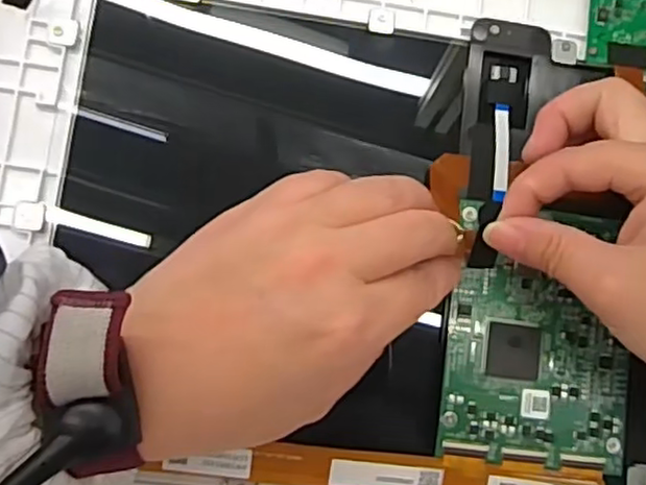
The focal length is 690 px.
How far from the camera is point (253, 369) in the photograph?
0.195 meters

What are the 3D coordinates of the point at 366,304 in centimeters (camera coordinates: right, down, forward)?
(1.3, 1.8, 20.0)

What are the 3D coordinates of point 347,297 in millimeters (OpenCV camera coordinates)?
(7, 16, 196)

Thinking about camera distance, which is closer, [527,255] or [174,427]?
[174,427]

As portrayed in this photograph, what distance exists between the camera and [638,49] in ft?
0.904

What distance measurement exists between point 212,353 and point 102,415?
0.107ft

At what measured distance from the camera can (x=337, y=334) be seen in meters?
0.193

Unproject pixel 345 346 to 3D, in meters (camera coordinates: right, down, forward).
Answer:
(0.007, 0.030, 0.195)

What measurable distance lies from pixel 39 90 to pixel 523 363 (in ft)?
0.678

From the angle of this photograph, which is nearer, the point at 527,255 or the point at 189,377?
the point at 189,377

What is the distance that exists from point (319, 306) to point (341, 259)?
0.015m

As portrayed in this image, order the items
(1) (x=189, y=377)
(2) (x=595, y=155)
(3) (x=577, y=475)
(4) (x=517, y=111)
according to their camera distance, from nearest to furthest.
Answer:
(1) (x=189, y=377)
(2) (x=595, y=155)
(3) (x=577, y=475)
(4) (x=517, y=111)

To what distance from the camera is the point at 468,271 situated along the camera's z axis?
253 mm

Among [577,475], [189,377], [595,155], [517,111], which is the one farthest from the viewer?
[517,111]

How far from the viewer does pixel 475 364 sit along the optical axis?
248mm

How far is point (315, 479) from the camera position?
0.791ft

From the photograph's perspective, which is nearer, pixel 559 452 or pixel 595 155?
pixel 595 155

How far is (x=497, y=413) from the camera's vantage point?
24.6 cm

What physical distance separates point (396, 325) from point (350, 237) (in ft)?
0.102

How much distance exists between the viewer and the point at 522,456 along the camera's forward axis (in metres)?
0.244

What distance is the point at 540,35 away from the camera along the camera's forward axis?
0.899 feet

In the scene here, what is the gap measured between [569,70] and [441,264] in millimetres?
106

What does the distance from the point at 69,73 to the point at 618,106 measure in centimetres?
20.0
